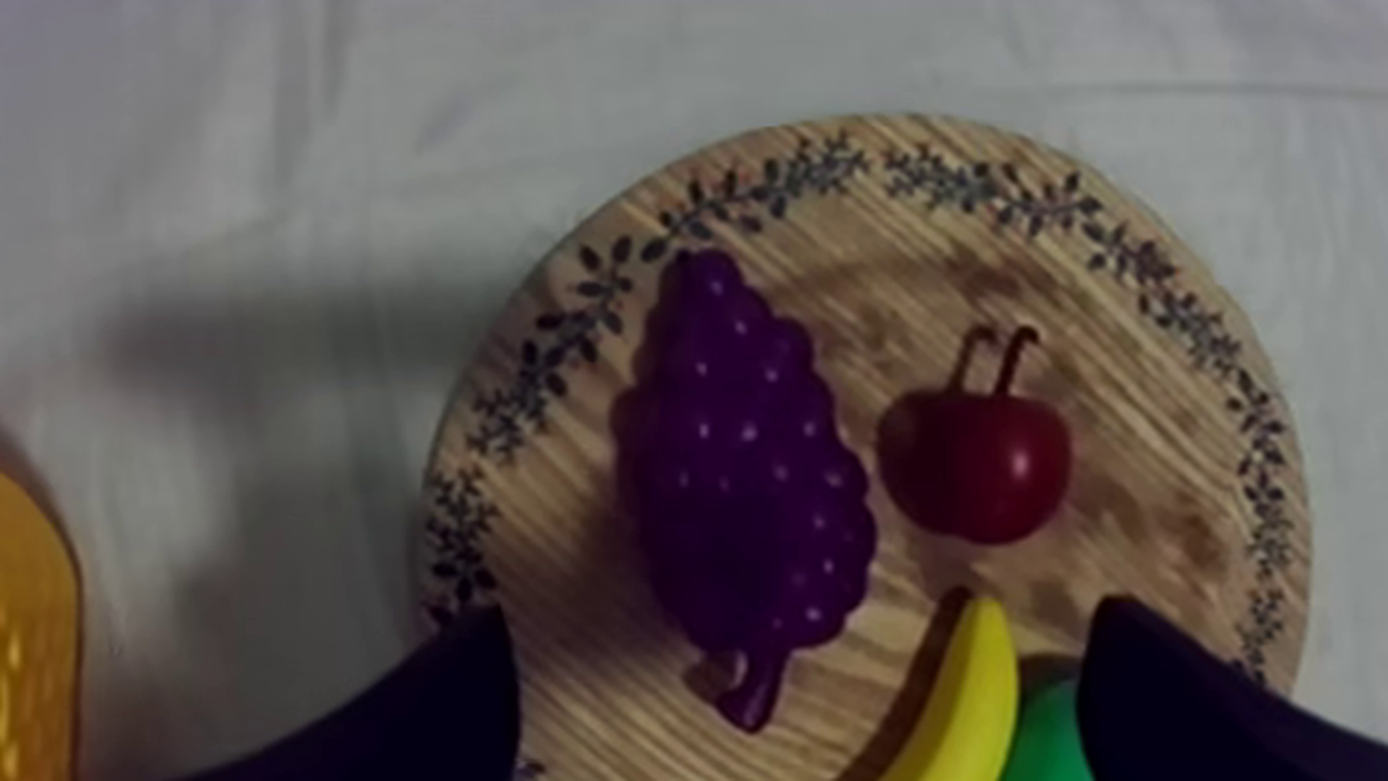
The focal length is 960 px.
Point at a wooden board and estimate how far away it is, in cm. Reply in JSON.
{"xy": [913, 229], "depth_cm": 31.8}
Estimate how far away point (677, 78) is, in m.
0.313
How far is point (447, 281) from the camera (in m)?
0.296
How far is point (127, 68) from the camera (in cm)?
27.3
